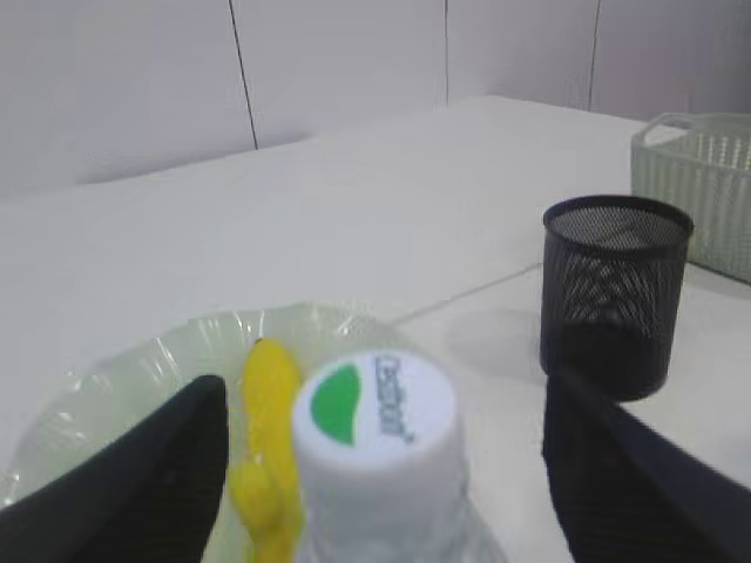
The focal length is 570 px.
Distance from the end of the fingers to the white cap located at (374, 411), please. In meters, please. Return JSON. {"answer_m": 0.019}
